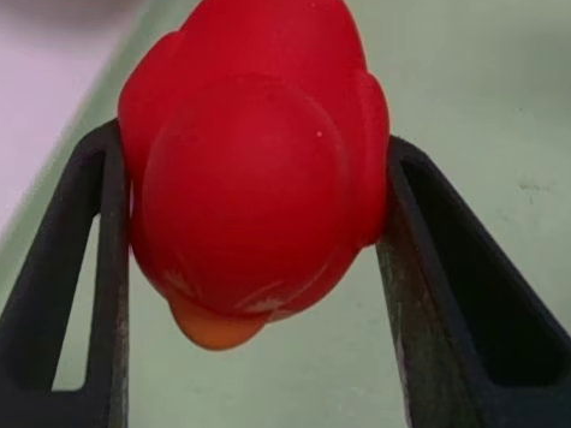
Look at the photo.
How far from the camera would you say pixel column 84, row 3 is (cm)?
30.8 centimeters from the camera.

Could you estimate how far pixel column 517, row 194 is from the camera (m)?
The camera is 0.267 meters from pixel column 517, row 194.

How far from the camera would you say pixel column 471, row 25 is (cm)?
29.4 centimeters, roughly.

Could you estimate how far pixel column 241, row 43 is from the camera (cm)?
11.1 centimeters or so.

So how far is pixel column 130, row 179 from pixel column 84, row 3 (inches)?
Roughly 8.8 inches in a straight line.

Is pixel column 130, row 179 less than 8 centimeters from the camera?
No.

